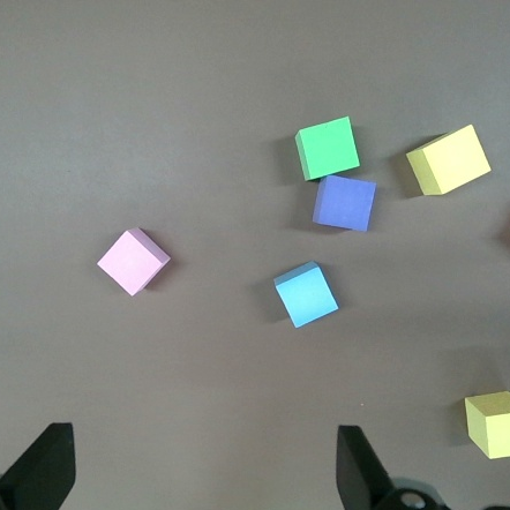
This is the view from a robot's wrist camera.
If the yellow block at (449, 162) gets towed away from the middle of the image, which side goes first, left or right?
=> right
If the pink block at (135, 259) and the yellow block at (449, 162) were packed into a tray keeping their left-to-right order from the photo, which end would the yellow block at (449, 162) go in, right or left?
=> right
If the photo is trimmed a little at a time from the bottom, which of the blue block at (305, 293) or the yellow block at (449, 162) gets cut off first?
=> the blue block
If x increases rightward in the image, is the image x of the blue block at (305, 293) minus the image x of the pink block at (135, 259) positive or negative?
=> positive
